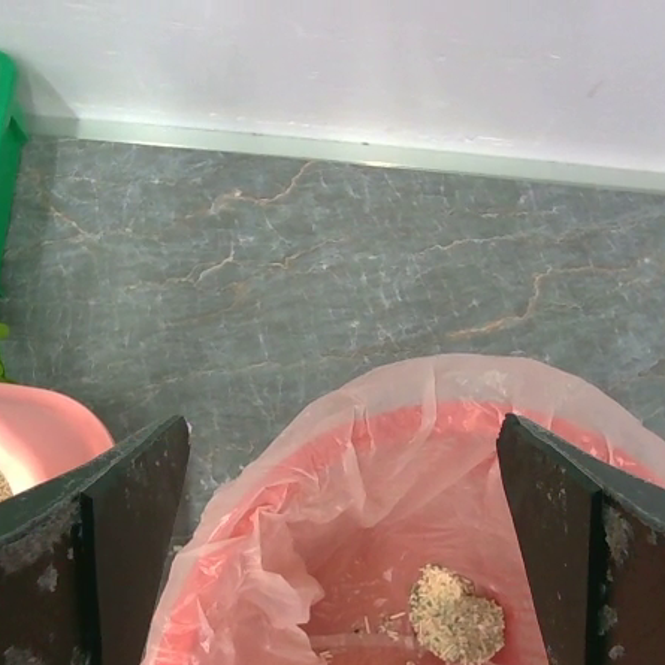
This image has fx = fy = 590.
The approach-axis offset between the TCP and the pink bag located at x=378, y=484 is five centimetres.
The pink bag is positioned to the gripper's right.
